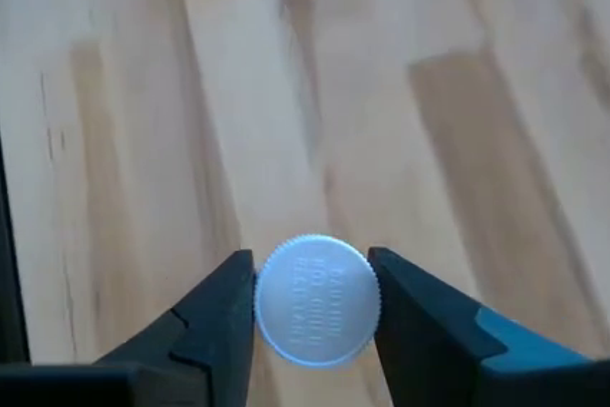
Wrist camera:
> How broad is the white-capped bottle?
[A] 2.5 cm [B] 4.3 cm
A
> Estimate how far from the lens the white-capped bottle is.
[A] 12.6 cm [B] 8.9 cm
B
